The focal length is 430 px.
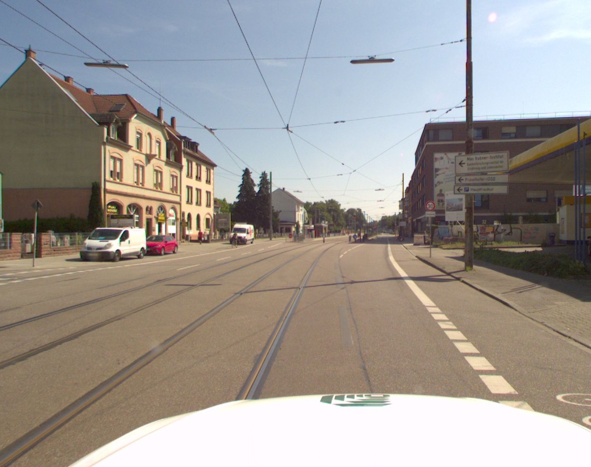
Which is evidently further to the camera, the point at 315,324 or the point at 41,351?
the point at 315,324

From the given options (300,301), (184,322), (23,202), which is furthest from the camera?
(23,202)

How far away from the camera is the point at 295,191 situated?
76.7 meters

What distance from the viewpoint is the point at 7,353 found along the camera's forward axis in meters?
6.03

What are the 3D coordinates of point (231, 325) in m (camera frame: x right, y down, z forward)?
(-1.00, 1.47, 7.08)

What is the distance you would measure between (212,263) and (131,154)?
25802mm

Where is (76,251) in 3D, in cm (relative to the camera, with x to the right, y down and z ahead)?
(-1399, 115, 2980)

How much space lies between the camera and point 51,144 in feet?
127

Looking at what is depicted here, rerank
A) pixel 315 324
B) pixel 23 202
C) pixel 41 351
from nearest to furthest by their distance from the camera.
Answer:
1. pixel 41 351
2. pixel 315 324
3. pixel 23 202

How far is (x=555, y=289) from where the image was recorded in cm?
1011

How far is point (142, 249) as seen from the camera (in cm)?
2888

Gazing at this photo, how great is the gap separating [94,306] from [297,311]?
4.41m

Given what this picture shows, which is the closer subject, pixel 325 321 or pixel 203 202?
pixel 325 321

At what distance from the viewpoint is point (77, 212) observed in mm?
38405

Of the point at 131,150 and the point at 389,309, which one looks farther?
the point at 131,150

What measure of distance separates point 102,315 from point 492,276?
36.6ft

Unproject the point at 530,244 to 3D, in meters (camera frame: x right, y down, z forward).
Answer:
(17.95, 0.86, 30.35)

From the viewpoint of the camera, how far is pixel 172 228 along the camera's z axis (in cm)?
5228

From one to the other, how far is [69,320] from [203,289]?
401 centimetres

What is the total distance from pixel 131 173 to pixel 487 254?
34.3 m

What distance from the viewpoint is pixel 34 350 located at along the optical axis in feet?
19.9

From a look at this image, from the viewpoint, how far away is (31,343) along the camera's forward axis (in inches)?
253

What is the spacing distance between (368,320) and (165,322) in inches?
133
